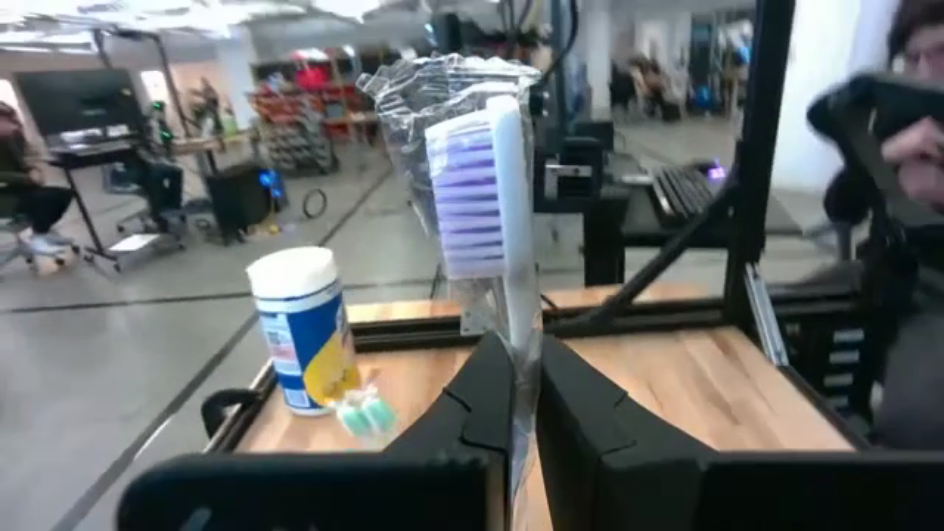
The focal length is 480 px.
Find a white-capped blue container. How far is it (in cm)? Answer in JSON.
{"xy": [292, 275], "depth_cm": 62.6}
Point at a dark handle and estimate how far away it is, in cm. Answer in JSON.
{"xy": [224, 398], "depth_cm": 74.4}
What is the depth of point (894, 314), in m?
0.838
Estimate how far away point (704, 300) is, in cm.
88.1
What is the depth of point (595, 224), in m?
1.250
